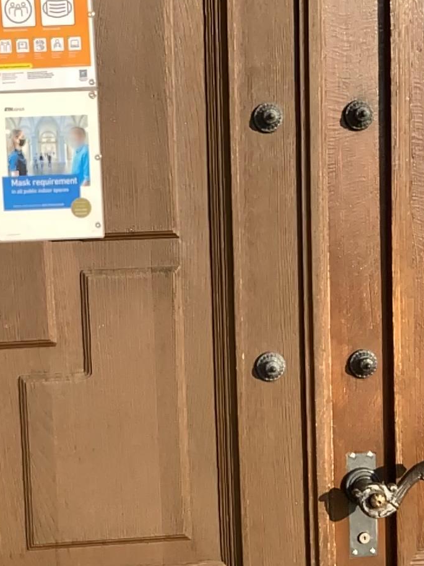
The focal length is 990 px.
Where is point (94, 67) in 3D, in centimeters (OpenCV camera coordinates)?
(-24, -43, 199)

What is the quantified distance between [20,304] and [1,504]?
424 millimetres

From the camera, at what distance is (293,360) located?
2.09 meters

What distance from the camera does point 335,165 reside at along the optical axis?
6.81 ft

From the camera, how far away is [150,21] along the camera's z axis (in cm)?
200

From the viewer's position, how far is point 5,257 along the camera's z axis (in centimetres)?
201

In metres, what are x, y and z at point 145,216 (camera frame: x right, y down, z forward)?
(-0.14, -0.14, 2.03)

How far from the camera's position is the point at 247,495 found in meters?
2.12

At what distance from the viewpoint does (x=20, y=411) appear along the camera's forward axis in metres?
2.05

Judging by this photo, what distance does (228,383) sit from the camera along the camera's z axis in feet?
6.87

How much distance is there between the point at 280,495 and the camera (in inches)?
83.6

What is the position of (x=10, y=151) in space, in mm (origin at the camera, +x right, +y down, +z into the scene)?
(-408, -267, 1990)

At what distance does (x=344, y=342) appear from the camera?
2114mm
